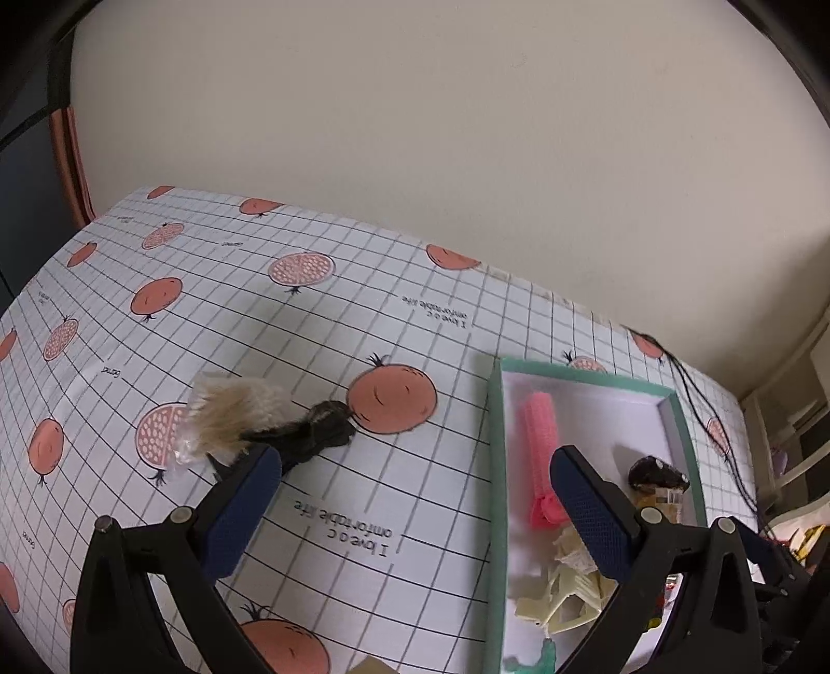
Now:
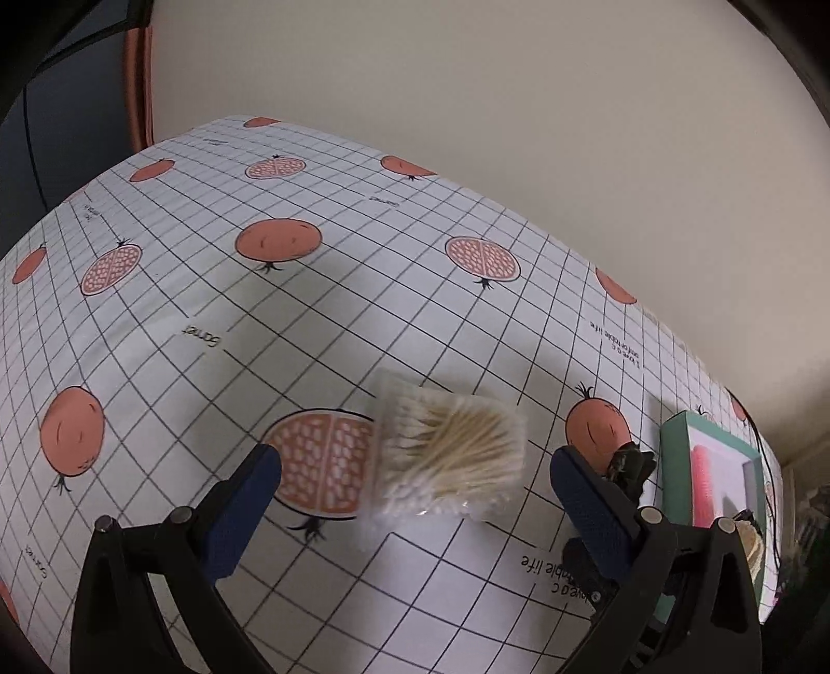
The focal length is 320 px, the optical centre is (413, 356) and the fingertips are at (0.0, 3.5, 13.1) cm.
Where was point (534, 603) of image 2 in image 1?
[310, 544]
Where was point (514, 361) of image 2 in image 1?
[304, 347]
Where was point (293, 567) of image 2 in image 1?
[150, 503]
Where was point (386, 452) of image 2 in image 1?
[186, 421]
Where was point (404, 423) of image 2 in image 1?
[193, 402]
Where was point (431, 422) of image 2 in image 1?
[209, 398]
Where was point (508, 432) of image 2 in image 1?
[253, 397]
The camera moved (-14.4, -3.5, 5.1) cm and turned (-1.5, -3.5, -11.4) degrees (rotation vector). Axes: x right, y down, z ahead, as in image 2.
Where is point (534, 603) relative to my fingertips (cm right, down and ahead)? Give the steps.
In image 1: (310, 544)
Lens distortion: too large to triangulate
Estimated depth ≈ 12.8 cm
Right of the camera ≈ 6.7 cm
Down from the camera ≈ 13.7 cm
From the fingertips = (right, down, depth) - fingertips = (6.7, 13.7, 12.8) - (0.0, 3.5, 13.1) = (6.7, 10.2, -0.3) cm
Between the fingers? no
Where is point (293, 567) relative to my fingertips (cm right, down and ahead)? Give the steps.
In image 1: (150, 503)
Lens distortion: too large to triangulate
Estimated depth ≈ 11.8 cm
Right of the camera ≈ -5.6 cm
Down from the camera ≈ 9.9 cm
From the fingertips = (right, down, depth) - fingertips = (-5.6, 9.9, 11.8) - (0.0, 3.5, 13.1) = (-5.6, 6.4, -1.3) cm
Between the fingers? no
